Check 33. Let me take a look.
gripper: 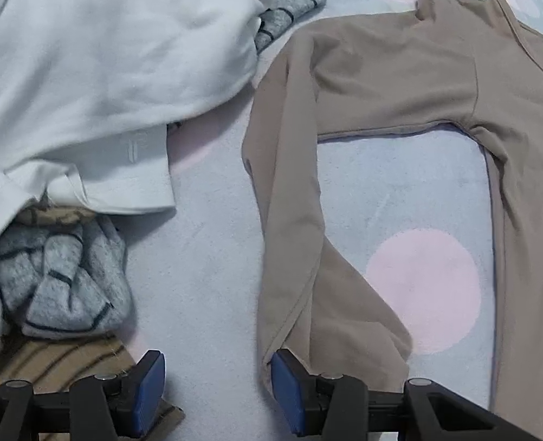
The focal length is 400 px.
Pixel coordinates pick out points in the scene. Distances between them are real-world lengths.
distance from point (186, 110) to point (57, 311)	122mm
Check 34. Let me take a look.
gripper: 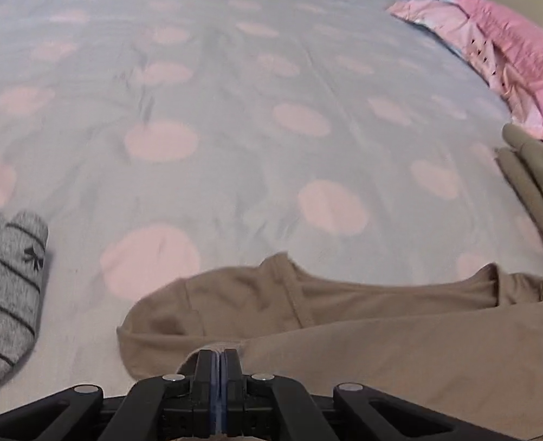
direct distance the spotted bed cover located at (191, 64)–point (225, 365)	483mm
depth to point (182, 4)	689mm
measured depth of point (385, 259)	358mm
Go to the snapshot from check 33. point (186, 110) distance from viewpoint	208mm
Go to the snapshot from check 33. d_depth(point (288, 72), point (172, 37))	43mm
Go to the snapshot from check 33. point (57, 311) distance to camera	150mm
